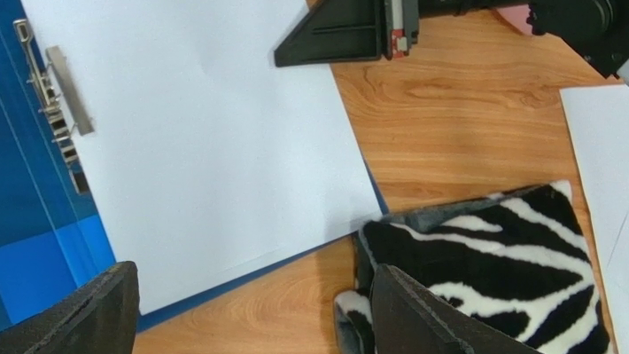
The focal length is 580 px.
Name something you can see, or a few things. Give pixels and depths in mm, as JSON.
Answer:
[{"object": "metal clip", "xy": [63, 103], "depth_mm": 418}]

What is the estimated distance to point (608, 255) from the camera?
0.59 meters

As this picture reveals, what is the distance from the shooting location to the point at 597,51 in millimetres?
384

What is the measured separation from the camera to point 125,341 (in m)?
0.13

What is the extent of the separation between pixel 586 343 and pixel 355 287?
0.678ft

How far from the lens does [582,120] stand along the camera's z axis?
0.61m

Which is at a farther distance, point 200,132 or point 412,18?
point 200,132

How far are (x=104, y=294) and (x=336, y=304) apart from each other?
0.36 metres

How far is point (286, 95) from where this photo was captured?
49.1 centimetres

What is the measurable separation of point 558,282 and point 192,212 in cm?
30.8

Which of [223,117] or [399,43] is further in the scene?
[223,117]

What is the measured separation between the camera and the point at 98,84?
43.2 cm

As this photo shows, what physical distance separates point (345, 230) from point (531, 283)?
157mm

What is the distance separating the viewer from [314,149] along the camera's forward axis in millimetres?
490

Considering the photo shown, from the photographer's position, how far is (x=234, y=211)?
45.2cm

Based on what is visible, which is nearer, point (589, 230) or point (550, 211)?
point (550, 211)

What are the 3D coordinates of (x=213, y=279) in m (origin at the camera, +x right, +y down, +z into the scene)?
(-0.079, 0.079, 0.435)

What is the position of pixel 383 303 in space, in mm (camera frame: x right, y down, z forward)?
(16, 30, 137)
